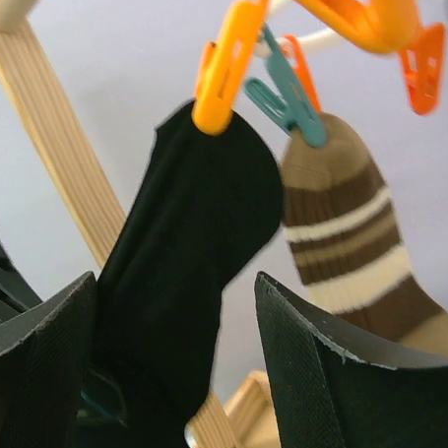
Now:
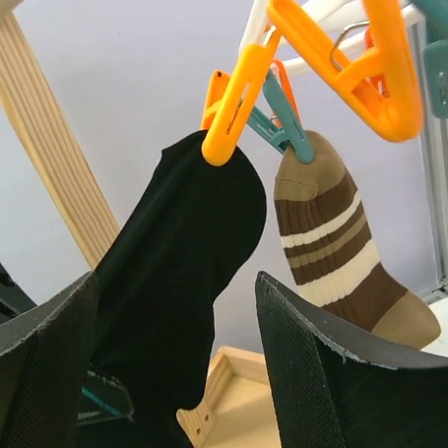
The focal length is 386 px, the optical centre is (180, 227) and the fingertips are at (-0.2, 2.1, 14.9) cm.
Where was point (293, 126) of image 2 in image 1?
[301, 105]
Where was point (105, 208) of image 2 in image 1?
[120, 214]
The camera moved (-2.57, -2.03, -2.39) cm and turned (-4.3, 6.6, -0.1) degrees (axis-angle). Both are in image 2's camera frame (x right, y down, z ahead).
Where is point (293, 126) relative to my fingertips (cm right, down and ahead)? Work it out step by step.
In image 1: (301, 105)
Lens distortion: small
Corrected for the turn = (301, 105) rotated by (4.3, -6.6, 0.1) degrees = (256, 77)
Parallax in y = 77 - 126 = -49 px
Pixels from centre = 77 - 227 = -150 px
Depth = (focal length * move down - pixels from centre * move ahead) / parallax = (386 * (-2.03) - (-150) * (-2.39)) / (-49) = (-783.58 - 358.5) / (-49) = -1142.08 / (-49) = 23.3 cm
Right of the camera = (x - centre x) * depth / focal length = (293 - 180) * 23.3 / 386 = 6.8 cm
Down from the camera = (y - centre y) * depth / focal length = (126 - 227) * 23.3 / 386 = -6.1 cm
Offset = (right, down, depth) - fingertips = (6.8, -6.1, 23.3) - (-0.2, 2.1, 14.9) = (7.0, -8.2, 8.4) cm
If I closed now, would that point be between the fingertips? no
